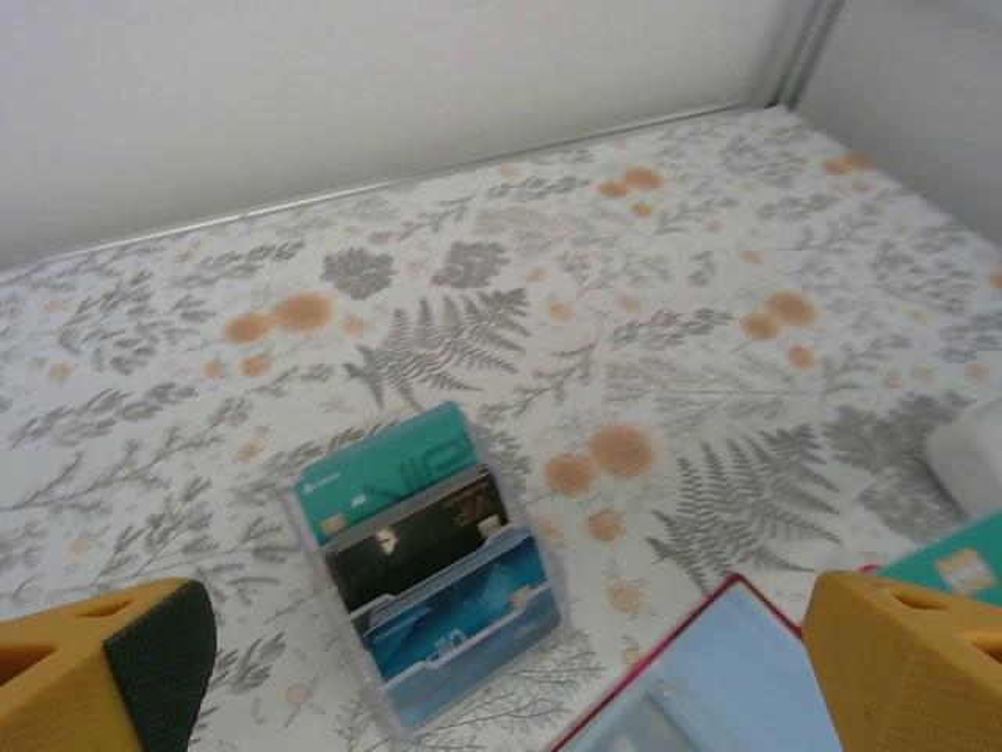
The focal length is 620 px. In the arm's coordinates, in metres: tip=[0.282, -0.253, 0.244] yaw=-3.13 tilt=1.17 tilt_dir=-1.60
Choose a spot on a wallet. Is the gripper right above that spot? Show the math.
Wallet: at (736, 690)
Going straight down, the gripper lands: below the picture
Offset right in the picture ≈ 0.134 m
Offset up in the picture ≈ 0.050 m
Picture right, in the arm's axes = (cos(yaw), sin(yaw)) = (cos(-3.13), sin(-3.13)) = (-1.000, -0.012)
Picture up, in the arm's axes = (-sin(yaw), cos(yaw)) = (0.012, -1.000)
Move = offset right × picture right + offset up × picture up = 0.134 × (-1.000, -0.012) + 0.050 × (0.012, -1.000) = (-0.133, -0.052) m
Target = tip + move = (0.282, -0.253) + (-0.133, -0.052) = (0.149, -0.305) m
Distance to move = √((-0.133)² + (-0.052)²) = 0.143 m
Lined up (within 0.02 m)? 0.143 ≥ 0.02, so no
